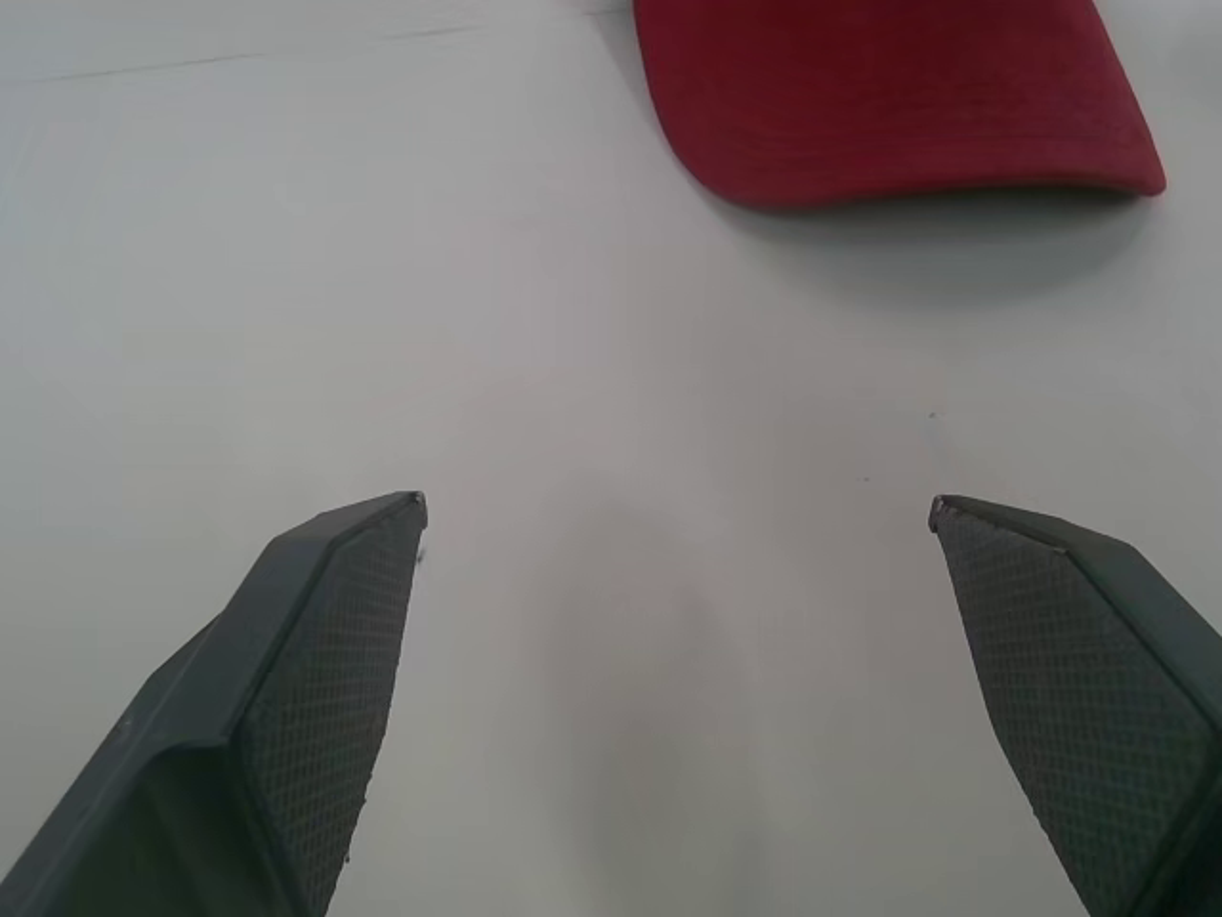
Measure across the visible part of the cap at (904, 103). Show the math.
Real size ≈ 14.9 cm
Edge pixels: (655, 103), (1137, 103)
Size in pixels = 1137 - 655 = 482 px
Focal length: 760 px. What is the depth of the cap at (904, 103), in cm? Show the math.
Depth = focal length × real size / size in pixels = 760 × 14.9 / 482 = 23.5 cm
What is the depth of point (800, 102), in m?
0.23
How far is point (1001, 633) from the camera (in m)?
0.09
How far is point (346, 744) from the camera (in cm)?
7.3
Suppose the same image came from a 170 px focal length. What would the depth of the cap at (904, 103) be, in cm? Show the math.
Depth = focal length × real size / size in pixels = 170 × 14.9 / 482 = 5.3 cm
